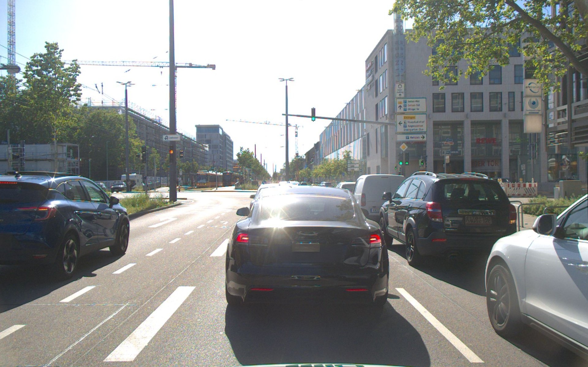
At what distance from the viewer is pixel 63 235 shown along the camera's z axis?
7.52 m

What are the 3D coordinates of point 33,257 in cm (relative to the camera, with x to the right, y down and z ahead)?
(-362, 99, 674)

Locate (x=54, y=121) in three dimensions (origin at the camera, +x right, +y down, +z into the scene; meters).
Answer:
(-8.69, -1.99, 17.58)

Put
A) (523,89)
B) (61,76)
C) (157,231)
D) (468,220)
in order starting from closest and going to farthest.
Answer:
(468,220) → (157,231) → (61,76) → (523,89)

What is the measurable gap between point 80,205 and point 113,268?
1182 millimetres

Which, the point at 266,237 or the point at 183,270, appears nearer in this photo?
the point at 266,237

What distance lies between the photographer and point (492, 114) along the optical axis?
221ft

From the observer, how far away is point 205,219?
1955 cm

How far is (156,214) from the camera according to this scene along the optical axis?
70.9ft

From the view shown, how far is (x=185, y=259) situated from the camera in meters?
9.62

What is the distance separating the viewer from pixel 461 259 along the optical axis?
8.60 meters

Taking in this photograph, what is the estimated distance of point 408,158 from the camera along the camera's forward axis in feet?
234

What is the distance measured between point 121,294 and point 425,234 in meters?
5.09

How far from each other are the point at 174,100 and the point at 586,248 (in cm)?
3115

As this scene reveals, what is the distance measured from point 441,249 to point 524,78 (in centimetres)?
2470

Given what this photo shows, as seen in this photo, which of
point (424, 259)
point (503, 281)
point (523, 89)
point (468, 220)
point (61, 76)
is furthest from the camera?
point (523, 89)

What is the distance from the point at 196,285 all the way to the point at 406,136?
2768cm

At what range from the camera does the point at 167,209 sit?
25.2 m

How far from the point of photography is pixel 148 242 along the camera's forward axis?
12278 mm

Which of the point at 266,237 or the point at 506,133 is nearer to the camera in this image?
the point at 266,237

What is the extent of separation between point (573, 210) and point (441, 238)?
4160mm

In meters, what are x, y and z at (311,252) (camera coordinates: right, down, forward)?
(0.13, 0.74, 5.36)

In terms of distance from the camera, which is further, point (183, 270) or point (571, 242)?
point (183, 270)
